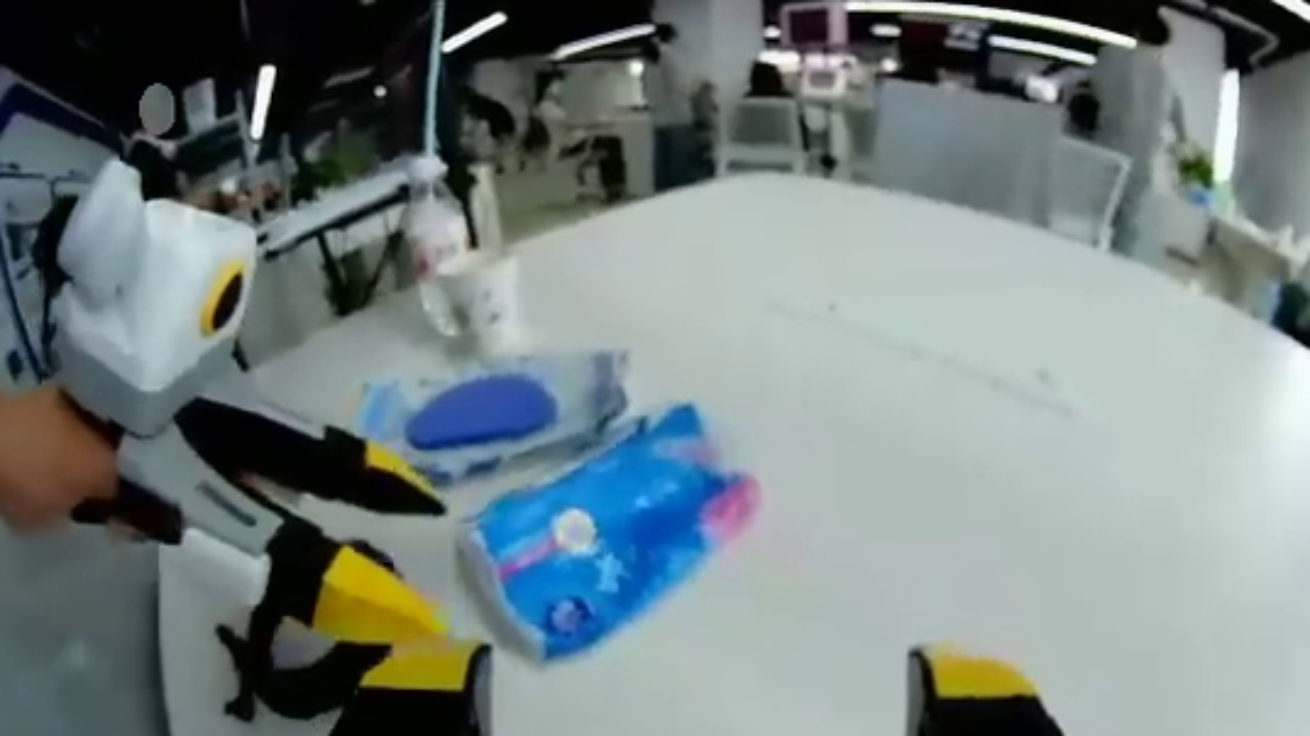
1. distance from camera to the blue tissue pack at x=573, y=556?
approx. 0.227 metres
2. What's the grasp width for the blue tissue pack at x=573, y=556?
approx. 0.073 metres
